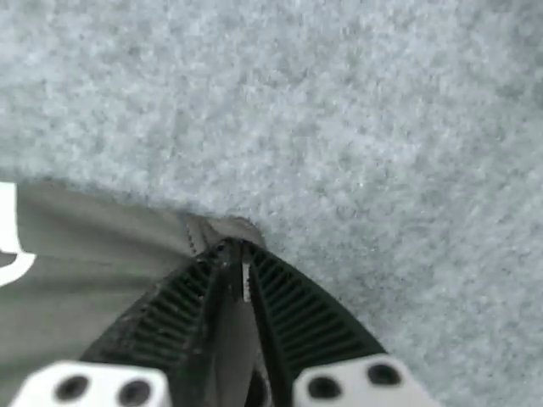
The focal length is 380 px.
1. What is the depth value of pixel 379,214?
Depth: 0.122 meters.
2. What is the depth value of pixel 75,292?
Depth: 0.117 meters.
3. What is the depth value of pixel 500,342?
Depth: 0.142 meters.
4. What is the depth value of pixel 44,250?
Depth: 0.111 meters.
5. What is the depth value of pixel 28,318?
Depth: 0.117 meters.
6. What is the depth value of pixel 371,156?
Depth: 0.116 meters.
